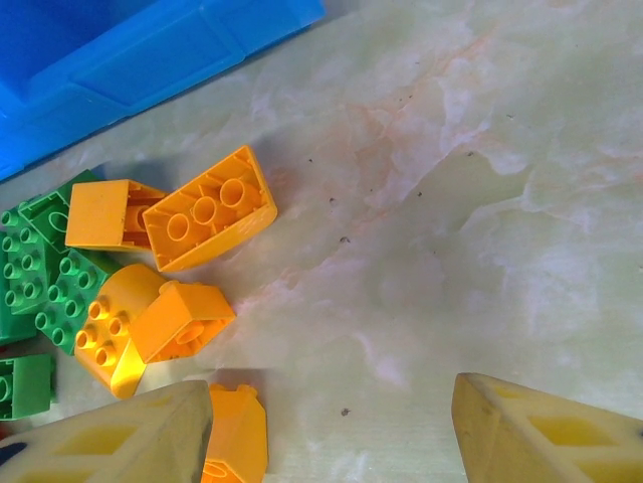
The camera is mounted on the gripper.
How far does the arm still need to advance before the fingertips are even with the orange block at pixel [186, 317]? About 6.3 cm.
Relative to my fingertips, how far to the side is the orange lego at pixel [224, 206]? Left: 4.7 cm.
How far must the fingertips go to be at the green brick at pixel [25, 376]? About 20.2 cm.
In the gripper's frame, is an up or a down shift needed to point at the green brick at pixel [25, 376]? Down.
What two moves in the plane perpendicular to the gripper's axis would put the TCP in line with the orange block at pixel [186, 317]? Left: 5.8 cm / down: 2.2 cm.
